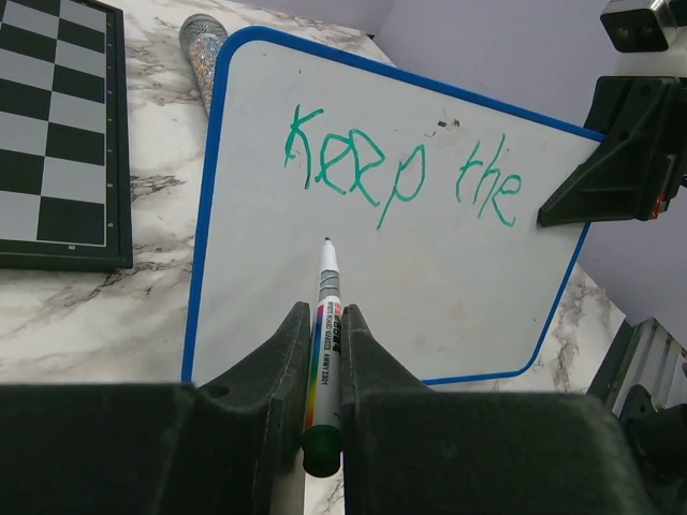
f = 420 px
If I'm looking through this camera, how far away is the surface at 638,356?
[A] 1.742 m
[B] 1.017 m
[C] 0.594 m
[C]
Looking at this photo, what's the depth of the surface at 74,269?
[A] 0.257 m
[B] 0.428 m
[A]
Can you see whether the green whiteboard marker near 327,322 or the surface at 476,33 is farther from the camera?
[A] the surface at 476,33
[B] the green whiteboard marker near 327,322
[A]
